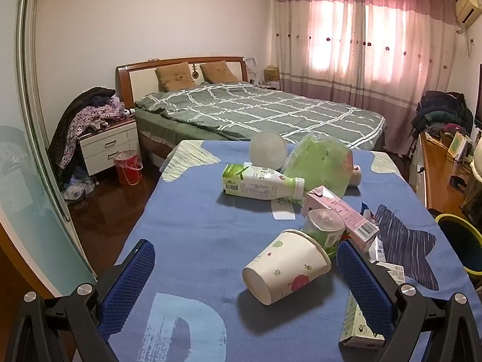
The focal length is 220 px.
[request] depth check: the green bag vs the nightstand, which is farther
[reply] the nightstand
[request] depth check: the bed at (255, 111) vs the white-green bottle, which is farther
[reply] the bed
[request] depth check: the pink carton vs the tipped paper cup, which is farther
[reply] the pink carton
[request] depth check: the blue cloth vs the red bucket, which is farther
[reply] the red bucket
